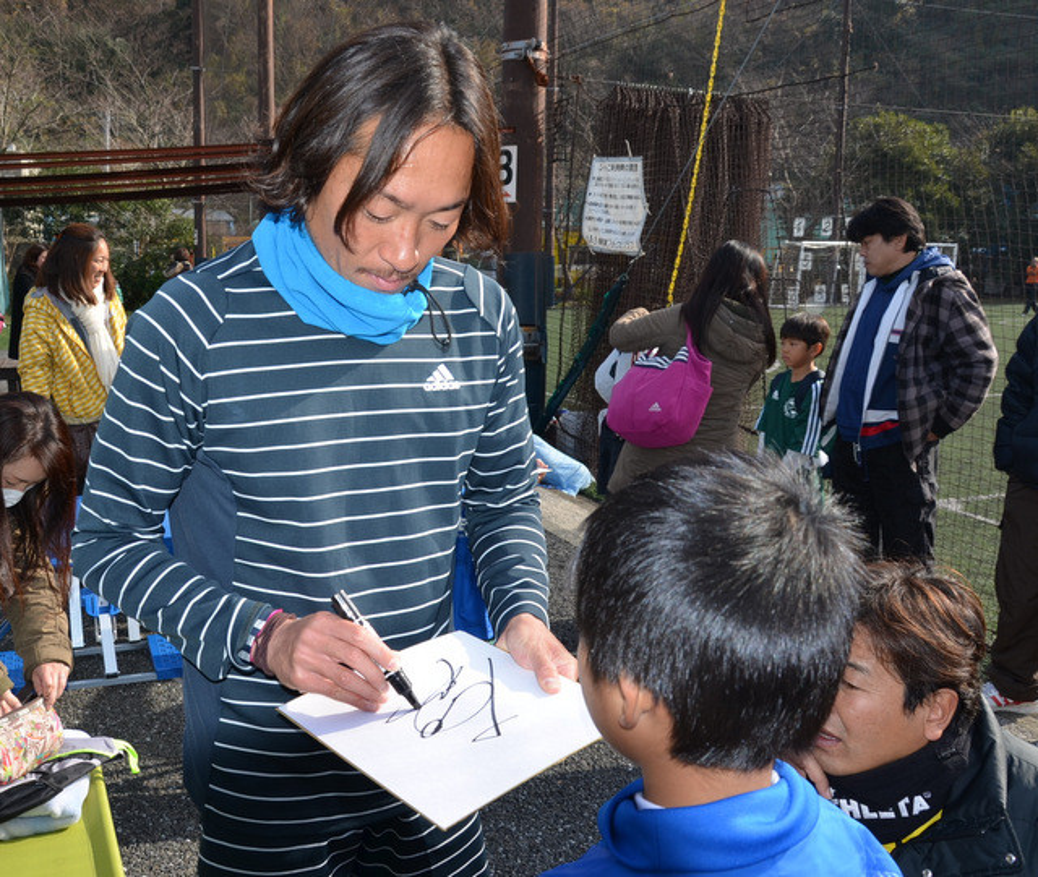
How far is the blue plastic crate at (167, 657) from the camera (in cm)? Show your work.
Edge pixels: (158, 634), (168, 680)
True size ~ 19.6 cm
Apparent size = sqrt((168 - 158)**2 + (680 - 634)**2) = 47 px
Focal length ~ 1010 px
Depth = focal length * true size / apparent size = 1010 * 19.6 / 47 = 421.2 cm
